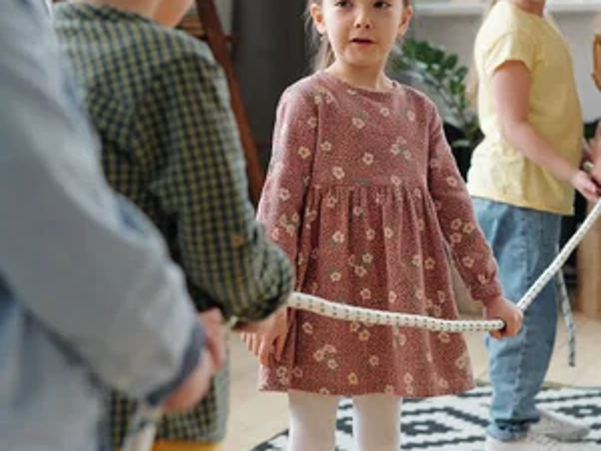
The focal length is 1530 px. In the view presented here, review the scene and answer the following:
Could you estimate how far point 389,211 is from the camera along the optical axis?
6.64 ft

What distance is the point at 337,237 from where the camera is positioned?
78.8 inches

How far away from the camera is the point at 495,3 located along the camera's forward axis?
3.15 metres

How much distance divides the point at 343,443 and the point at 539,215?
62 cm

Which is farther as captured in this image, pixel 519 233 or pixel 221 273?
pixel 519 233

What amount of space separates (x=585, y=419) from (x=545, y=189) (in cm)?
64

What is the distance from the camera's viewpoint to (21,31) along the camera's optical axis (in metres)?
0.85

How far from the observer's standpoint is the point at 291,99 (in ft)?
6.62

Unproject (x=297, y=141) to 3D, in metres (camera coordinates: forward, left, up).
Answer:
(1.99, 0.00, 0.11)

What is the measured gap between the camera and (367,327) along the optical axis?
6.56 ft

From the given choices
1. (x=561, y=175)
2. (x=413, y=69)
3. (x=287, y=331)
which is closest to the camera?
(x=287, y=331)

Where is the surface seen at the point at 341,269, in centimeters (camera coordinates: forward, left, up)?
(200, -5, -6)

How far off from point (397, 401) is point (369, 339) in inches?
4.3

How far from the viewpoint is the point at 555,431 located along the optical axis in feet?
10.3

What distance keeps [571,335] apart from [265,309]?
1878 mm

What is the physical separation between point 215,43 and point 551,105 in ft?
7.19

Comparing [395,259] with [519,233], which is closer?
[395,259]

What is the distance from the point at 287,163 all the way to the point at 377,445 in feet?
1.31

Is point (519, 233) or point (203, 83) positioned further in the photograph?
point (519, 233)

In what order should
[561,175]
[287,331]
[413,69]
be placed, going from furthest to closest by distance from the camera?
[413,69] → [561,175] → [287,331]

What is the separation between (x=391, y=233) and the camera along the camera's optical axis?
2.02 m

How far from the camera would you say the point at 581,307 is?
4961 mm

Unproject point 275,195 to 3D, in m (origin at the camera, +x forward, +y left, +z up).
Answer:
(1.99, 0.03, 0.04)
